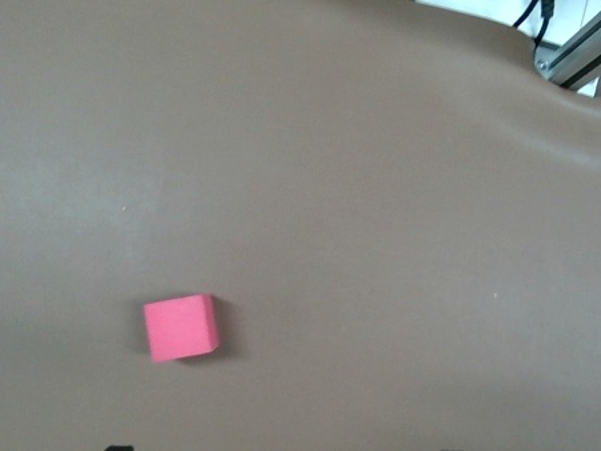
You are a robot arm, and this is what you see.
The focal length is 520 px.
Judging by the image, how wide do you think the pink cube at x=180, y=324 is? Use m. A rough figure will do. That'd be about 0.07 m.
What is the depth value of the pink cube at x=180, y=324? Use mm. I'd say 518 mm.
